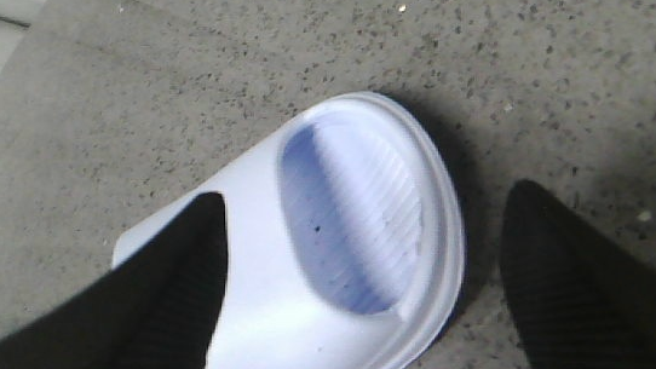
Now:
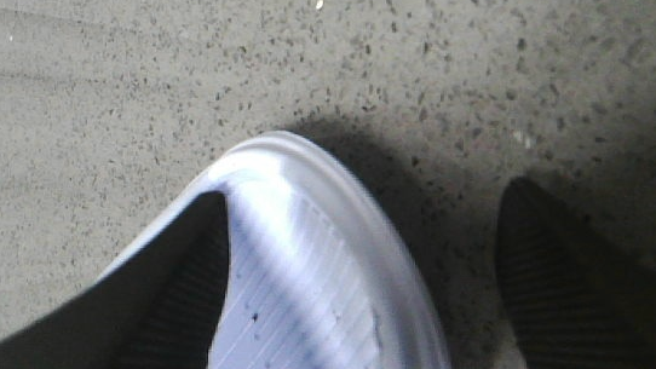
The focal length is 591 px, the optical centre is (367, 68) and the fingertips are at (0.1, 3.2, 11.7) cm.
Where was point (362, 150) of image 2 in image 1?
[420, 114]
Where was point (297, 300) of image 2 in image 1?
[359, 210]
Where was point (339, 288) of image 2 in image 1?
[391, 200]
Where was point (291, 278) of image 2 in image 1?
[354, 196]
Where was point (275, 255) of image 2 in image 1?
[344, 180]
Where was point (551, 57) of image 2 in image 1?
[568, 59]
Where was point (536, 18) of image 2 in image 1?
[562, 33]
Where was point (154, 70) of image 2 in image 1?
[254, 46]
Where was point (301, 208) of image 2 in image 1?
[374, 144]
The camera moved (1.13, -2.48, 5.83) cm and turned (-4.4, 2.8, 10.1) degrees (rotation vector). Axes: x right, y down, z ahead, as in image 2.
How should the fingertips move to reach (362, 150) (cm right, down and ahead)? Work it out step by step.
In image 1: (420, 114)
Lens distortion: small
Corrected for the turn = (420, 114) rotated by (4.4, -2.8, -10.1) degrees = (394, 61)
Parallax in y = 61 - 150 = -89 px
Pixels from centre = 61 - 68 = -7 px
Depth = (focal length · move down - pixels from centre · move ahead) / parallax = (591 · (-2.48) - (-7) · 5.83) / (-89) = (-1465.68 - (-40.81)) / (-89) = -1424.87 / (-89) = 16.0 cm
Right of the camera = (x - centre x) · depth / focal length = (362 - 367) · 16.0 / 591 = -0.1 cm
Down from the camera = (y - centre y) · depth / focal length = (150 - 68) · 16.0 / 591 = 2.2 cm
From the fingertips = (right, down, depth) - fingertips = (-0.1, 2.2, 16.0) - (0.1, 3.2, 11.7) = (-0.2, -1.0, 4.3) cm
If I closed now, would that point be between the fingertips? no
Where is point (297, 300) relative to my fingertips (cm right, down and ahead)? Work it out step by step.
In image 1: (359, 210)
Lens distortion: small
Corrected for the turn = (359, 210) rotated by (4.4, -2.8, -10.1) degrees = (351, 165)
Parallax in y = 165 - 300 = -135 px
Pixels from centre = 165 - 68 = 97 px
Depth = (focal length · move down - pixels from centre · move ahead) / parallax = (591 · (-2.48) - 97 · 5.83) / (-135) = (-1465.68 - 565.51) / (-135) = -2031.19 / (-135) = 15.0 cm
Right of the camera = (x - centre x) · depth / focal length = (297 - 367) · 15.0 / 591 = -1.8 cm
Down from the camera = (y - centre y) · depth / focal length = (300 - 68) · 15.0 / 591 = 5.9 cm
From the fingertips = (right, down, depth) - fingertips = (-1.8, 5.9, 15.0) - (0.1, 3.2, 11.7) = (-1.9, 2.7, 3.3) cm
If I closed now, would that point be between the fingertips? no
